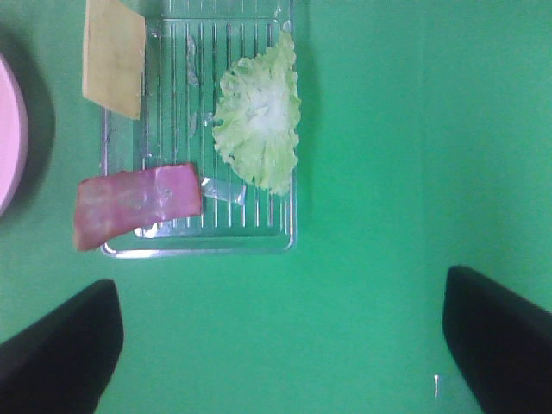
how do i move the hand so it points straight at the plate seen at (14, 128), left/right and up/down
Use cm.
left 18.9 cm / up 0.0 cm
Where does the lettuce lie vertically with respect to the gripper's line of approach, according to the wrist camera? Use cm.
up 0.7 cm
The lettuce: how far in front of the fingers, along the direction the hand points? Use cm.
24.2 cm
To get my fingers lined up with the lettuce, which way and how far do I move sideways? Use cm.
left 1.0 cm
